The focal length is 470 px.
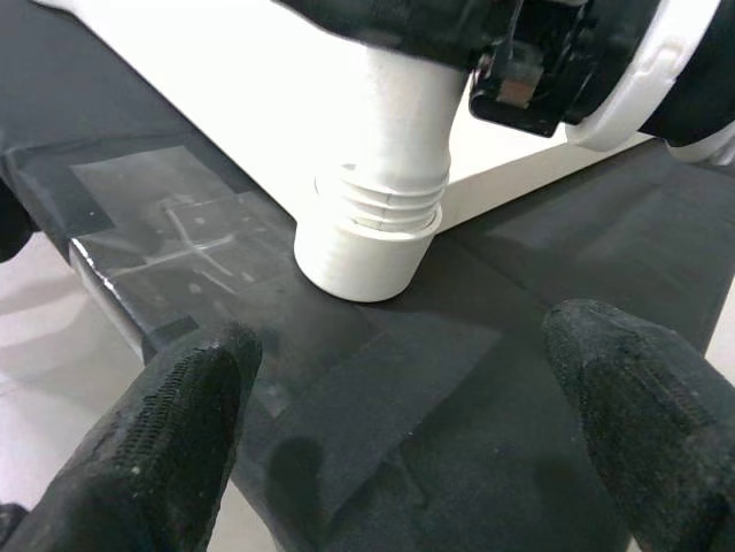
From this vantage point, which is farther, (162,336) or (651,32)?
(162,336)

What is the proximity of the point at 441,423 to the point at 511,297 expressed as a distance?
0.086m

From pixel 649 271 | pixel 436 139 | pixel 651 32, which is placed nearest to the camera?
pixel 651 32

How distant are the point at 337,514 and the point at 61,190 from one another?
17.4cm

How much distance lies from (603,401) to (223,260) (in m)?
0.154

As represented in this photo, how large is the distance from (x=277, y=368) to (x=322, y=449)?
0.032 metres

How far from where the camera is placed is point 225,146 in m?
0.240

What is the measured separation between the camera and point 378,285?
0.615ft

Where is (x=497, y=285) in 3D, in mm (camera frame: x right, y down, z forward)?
(60, 4, 229)

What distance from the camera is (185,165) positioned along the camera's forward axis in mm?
233

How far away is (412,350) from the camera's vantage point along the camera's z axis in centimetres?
18.3

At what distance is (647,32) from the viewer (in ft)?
0.310

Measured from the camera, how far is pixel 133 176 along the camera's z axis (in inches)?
8.51

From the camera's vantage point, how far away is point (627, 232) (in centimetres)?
32.0

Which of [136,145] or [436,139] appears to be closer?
[436,139]

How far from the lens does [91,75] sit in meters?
0.276

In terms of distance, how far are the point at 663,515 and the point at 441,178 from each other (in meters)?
0.120

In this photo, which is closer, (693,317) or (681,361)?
(681,361)

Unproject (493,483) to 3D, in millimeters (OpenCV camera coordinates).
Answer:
(38, 67, 152)

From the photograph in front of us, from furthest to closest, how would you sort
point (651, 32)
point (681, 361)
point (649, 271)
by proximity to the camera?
point (649, 271), point (651, 32), point (681, 361)

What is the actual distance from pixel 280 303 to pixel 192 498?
0.388 ft

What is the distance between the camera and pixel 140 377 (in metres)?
0.074

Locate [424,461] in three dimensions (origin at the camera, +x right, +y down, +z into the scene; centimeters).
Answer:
(1.6, 6.0, 15.2)
